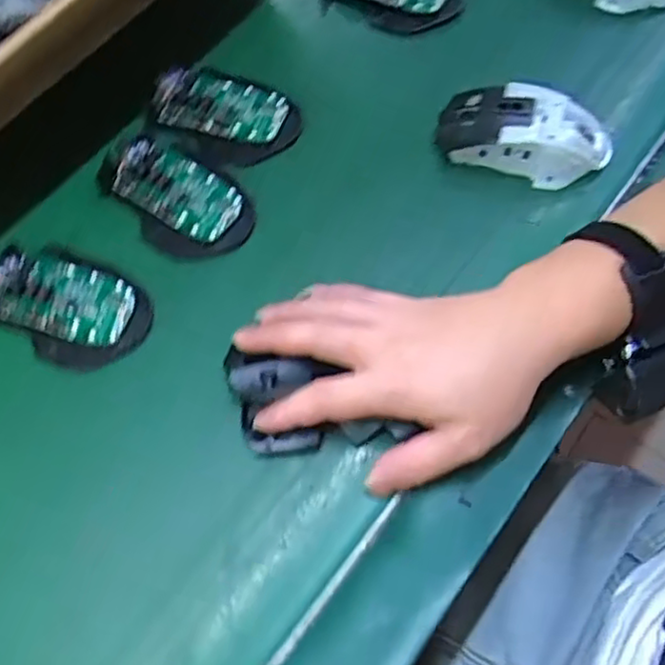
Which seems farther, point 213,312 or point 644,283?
point 213,312

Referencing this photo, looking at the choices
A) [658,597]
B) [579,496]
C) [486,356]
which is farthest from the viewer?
[579,496]

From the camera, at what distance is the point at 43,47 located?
476mm

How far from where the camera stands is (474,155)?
48.5 cm

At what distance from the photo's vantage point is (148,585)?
415mm

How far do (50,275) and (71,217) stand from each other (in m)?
0.046

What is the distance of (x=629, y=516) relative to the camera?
21.38 inches

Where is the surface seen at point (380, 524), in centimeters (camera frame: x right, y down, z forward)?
(2.7, 10.9, 39.7)

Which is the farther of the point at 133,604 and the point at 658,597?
the point at 658,597

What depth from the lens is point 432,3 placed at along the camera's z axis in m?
0.554

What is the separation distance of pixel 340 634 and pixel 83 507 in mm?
174

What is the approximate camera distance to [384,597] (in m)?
0.379

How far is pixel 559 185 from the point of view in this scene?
490 millimetres

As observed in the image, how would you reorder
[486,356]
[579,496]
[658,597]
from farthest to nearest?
[579,496]
[658,597]
[486,356]

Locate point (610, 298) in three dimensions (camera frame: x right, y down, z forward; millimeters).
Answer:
(147, -18, 378)

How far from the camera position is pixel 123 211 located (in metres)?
0.478

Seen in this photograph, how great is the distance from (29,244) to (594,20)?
45.2 centimetres

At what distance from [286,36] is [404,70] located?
0.104 metres

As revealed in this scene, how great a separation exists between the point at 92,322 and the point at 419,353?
21.0 centimetres

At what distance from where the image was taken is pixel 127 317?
0.443 m

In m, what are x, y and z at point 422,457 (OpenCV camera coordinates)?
(0.049, 0.068, 0.382)

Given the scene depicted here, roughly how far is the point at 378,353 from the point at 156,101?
0.272 m

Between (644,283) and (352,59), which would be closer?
(644,283)
